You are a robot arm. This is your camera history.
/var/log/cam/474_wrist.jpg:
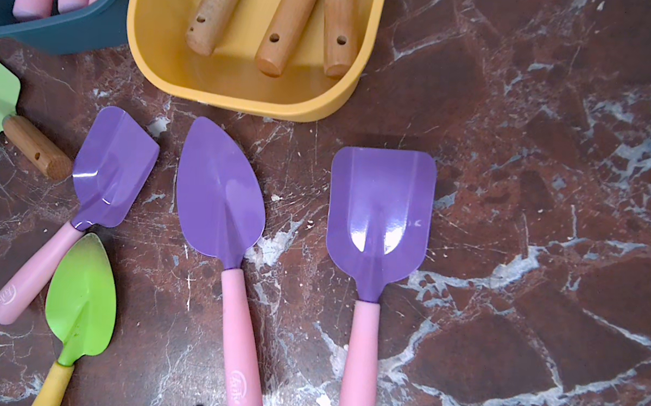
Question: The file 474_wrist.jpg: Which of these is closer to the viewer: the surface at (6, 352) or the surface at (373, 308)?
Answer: the surface at (373, 308)

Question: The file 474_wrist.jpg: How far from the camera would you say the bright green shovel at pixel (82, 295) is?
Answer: 29.5cm

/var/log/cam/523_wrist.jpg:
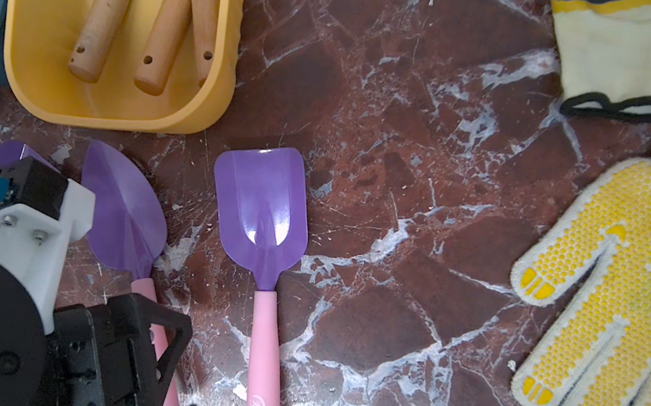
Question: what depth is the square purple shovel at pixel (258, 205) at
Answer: 27.5cm

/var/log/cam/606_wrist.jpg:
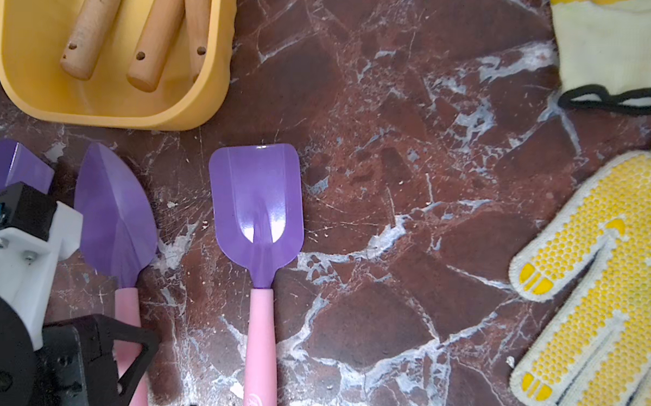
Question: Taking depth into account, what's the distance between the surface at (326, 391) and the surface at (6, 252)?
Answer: 23.1cm

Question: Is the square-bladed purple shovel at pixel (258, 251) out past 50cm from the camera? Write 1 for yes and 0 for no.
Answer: 0

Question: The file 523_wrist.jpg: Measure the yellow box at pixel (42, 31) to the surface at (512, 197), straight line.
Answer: 36.9cm

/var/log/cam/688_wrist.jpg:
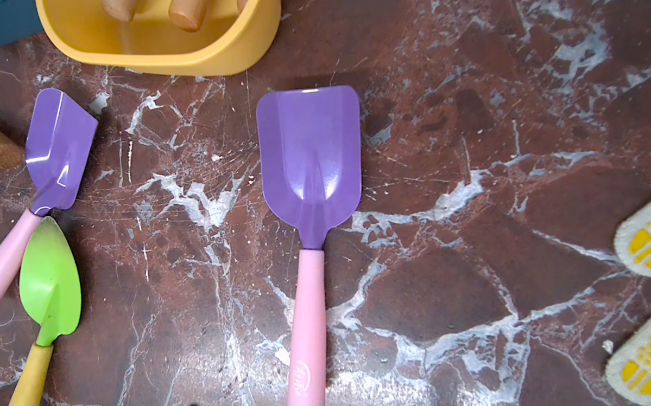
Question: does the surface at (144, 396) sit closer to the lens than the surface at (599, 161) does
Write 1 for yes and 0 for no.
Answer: 0

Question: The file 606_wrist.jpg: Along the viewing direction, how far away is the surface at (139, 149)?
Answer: 29.3cm

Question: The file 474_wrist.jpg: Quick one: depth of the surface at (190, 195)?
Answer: 28.4cm

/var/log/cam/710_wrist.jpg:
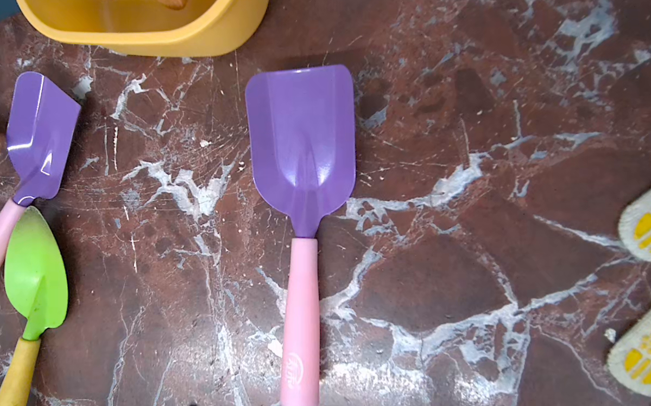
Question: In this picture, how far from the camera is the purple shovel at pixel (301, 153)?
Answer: 24.1cm

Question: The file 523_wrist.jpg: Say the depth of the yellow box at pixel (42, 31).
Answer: 26.0cm

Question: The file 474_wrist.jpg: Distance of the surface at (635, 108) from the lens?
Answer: 26.3cm

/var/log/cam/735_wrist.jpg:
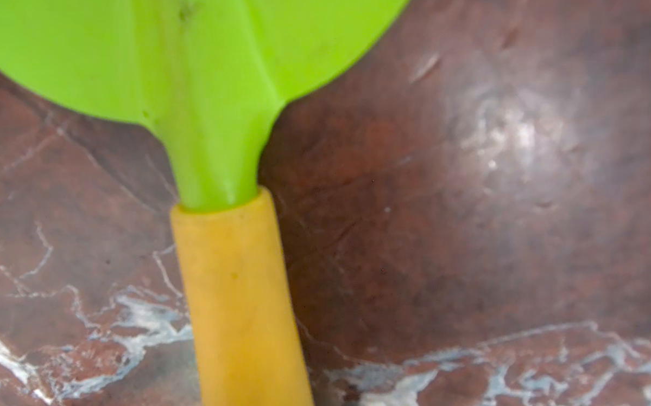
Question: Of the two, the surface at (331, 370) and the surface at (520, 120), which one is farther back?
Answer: the surface at (331, 370)

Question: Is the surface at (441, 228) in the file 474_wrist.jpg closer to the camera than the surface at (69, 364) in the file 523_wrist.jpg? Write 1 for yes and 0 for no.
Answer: 0

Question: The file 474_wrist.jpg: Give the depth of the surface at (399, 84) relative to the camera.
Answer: 28.0cm

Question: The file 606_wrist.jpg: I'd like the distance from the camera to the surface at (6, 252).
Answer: 19.2cm

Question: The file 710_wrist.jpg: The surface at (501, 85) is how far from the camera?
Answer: 23.2cm

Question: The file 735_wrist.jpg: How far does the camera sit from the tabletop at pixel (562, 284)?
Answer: 7.5cm

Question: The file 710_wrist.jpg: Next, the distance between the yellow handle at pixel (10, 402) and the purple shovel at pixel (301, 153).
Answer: 31.8cm

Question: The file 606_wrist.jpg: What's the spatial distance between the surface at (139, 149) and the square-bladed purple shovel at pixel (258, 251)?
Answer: 13.2cm

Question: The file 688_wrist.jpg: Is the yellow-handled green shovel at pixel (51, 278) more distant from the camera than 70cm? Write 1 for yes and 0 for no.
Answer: 0

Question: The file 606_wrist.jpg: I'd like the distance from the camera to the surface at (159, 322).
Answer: 28.6cm

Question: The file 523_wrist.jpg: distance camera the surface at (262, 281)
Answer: 27.6cm

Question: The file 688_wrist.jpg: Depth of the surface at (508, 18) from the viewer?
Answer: 24.1cm

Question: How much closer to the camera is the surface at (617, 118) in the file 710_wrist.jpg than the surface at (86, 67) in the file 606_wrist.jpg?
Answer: 4.1cm

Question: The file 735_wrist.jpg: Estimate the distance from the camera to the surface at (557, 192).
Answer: 6.6cm

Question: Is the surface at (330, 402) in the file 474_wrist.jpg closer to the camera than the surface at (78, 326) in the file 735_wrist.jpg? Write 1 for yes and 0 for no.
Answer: 0

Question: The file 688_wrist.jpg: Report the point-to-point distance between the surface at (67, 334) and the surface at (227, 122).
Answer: 23.3cm

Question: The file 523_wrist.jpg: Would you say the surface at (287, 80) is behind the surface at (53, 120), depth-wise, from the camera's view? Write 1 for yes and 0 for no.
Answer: 1

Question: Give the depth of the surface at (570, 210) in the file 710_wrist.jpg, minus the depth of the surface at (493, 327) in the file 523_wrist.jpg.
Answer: -4.7cm

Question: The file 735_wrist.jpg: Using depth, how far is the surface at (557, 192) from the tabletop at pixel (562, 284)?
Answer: 1.9cm

